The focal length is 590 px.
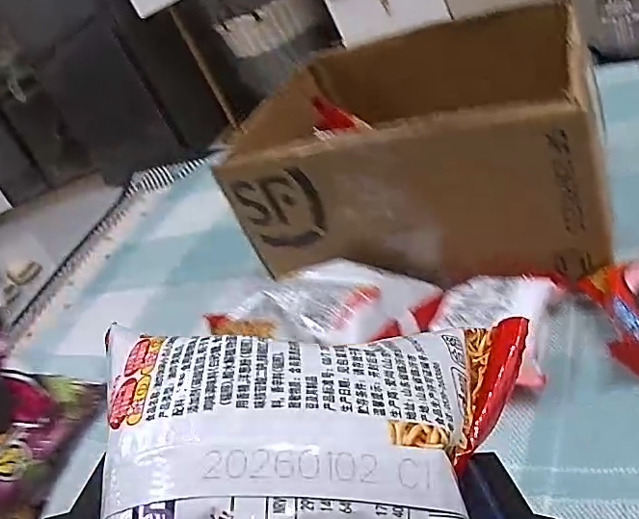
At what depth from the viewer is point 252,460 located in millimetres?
88

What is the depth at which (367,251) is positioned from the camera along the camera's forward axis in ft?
1.117

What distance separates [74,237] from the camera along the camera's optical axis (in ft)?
8.097

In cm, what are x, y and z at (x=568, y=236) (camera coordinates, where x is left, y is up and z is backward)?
(-12.6, 1.4, -28.3)

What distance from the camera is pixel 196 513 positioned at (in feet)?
0.266

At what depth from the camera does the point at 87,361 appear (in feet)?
1.510

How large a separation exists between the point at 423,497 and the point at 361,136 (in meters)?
0.239

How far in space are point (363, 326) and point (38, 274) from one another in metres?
2.367

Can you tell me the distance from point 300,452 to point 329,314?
0.213m

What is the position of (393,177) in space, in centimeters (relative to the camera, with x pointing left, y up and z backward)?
(-3.9, 4.3, -30.5)

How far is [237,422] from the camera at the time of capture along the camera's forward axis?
3.69 inches

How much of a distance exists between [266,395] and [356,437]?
0.67 inches

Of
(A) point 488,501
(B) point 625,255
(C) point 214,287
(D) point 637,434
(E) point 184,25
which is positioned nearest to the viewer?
(A) point 488,501

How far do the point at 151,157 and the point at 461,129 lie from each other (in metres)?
2.506

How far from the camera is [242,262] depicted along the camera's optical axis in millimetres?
481

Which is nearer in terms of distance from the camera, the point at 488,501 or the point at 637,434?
the point at 488,501

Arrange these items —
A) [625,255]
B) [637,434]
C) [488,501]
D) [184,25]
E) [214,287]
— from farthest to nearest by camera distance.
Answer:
1. [184,25]
2. [214,287]
3. [625,255]
4. [637,434]
5. [488,501]

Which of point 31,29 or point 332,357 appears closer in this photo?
point 332,357

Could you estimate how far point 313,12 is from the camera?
2.055 m

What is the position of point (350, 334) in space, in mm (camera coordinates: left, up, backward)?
(-15, -37, -291)

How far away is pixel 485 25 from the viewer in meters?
0.394

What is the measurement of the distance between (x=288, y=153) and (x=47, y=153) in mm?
3065

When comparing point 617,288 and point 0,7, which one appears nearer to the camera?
point 617,288
